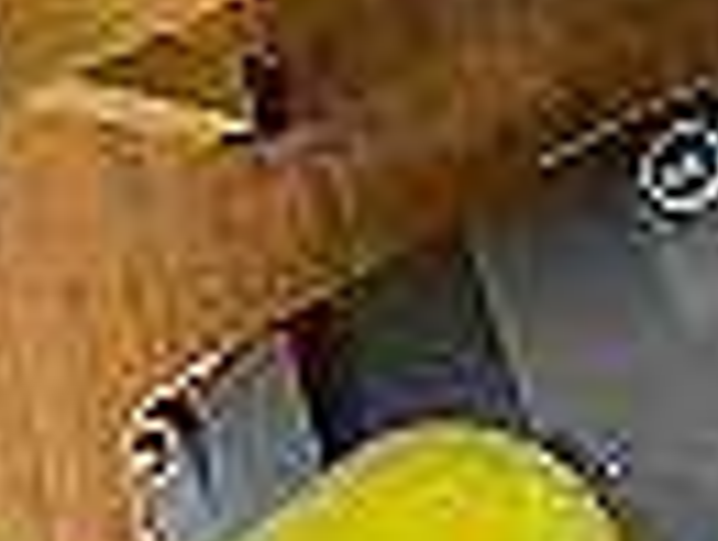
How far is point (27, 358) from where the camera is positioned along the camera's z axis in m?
1.483

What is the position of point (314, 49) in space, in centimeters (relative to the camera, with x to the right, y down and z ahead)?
(-4.5, -24.9, 116.1)

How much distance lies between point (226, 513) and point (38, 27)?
565 millimetres

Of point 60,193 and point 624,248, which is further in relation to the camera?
point 60,193

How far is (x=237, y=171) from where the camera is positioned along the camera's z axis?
4.041ft

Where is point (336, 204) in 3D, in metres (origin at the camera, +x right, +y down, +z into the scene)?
(-0.021, -0.074, 1.141)

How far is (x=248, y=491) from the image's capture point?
32.96 inches

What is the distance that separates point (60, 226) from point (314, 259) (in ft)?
1.447

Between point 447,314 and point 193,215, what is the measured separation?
1.900 ft

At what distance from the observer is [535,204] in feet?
2.254

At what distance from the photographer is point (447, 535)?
0.459 feet

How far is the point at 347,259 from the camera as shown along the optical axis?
3.716 ft

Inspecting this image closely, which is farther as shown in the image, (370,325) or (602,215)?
(370,325)

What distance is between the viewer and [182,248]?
4.231 ft

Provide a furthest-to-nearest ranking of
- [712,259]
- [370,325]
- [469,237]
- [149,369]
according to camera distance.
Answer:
[149,369] → [370,325] → [469,237] → [712,259]

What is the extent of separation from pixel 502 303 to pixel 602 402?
10.6cm

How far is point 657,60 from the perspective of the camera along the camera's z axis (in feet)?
3.008

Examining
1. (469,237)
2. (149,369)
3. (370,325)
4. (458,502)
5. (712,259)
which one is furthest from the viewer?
(149,369)

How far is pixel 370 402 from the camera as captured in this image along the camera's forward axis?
81.0 centimetres

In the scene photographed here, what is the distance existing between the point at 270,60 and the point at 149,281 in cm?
33.2

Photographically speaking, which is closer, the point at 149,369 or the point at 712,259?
the point at 712,259

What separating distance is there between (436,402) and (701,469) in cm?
23.3

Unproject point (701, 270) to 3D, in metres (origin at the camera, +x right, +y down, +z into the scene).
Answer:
(0.213, 0.000, 0.601)
